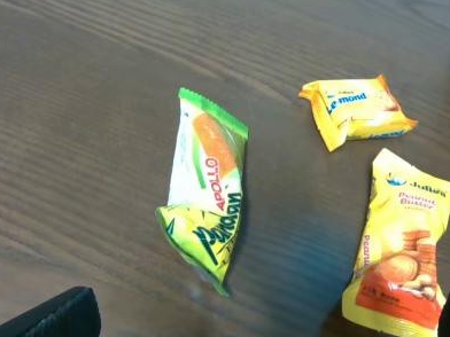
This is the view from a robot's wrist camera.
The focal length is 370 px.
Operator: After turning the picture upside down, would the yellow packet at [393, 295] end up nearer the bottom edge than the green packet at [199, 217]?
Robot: no
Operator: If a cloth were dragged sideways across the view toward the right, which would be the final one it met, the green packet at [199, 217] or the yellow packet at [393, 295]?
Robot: the yellow packet
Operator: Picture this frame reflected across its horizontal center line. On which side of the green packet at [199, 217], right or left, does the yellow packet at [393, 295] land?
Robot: right
